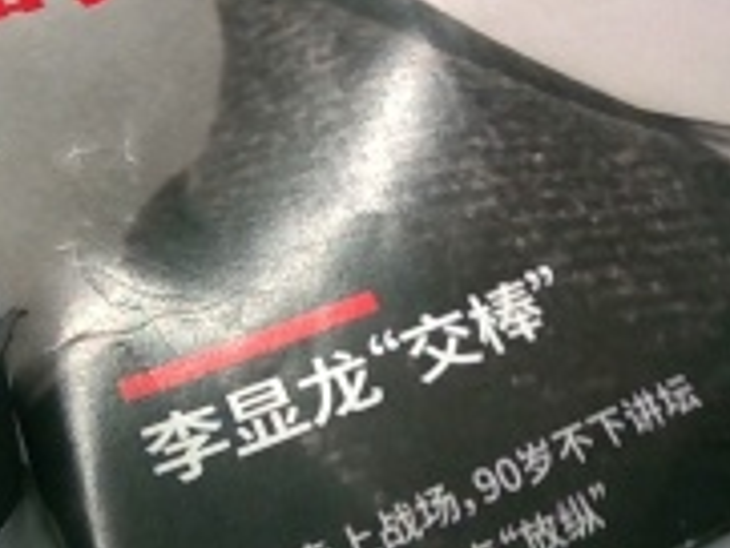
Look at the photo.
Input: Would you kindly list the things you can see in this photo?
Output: A glossy printed cover, Chinese text, a coloured bar
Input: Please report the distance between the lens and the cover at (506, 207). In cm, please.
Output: 11.9cm
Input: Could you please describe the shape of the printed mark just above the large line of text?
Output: It is a long, thin, straight bar.
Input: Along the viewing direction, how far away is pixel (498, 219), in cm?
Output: 11.8cm
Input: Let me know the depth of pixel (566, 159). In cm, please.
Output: 12.3cm
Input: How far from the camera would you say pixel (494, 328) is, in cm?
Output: 11.0cm
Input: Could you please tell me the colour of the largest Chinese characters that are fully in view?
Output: They are white.
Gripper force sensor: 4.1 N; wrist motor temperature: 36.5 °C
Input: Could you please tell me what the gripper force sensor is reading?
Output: The gripper force sensor is reading 4.1 N.
